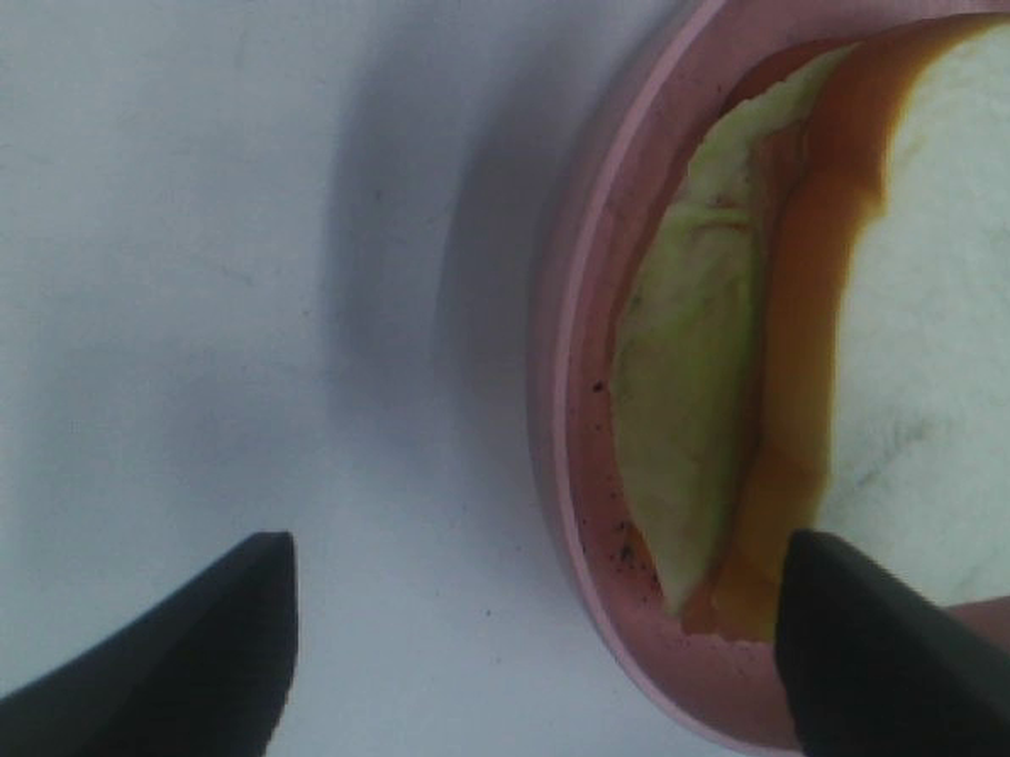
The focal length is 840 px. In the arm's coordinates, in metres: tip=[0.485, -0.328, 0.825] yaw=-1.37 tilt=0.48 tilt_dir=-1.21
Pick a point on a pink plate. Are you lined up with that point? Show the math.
Pink plate: pixel (717, 686)
Where the gripper would land: (382, 432)
Gap right in the image ≈ 0.077 m
Gap up in the image ≈ -0.073 m
Image right, in the arm's axes = (cos(yaw), sin(yaw)) = (cos(-1.37), sin(-1.37)) = (0.199, -0.980)
Image up, in the arm's axes = (-sin(yaw), cos(yaw)) = (0.980, 0.199)
Move = gap right · image right + gap up · image up = 0.077 · (0.199, -0.980) + (-0.073) · (0.980, 0.199) = (-0.056, -0.090) m
New position = tip + move = (0.485, -0.328) + (-0.056, -0.090) = (0.429, -0.418) m
Length of the move = √((-0.056)² + (-0.090)²) = 0.106 m
Lined up (within 0.02 m)? 0.106 ≥ 0.02, so no
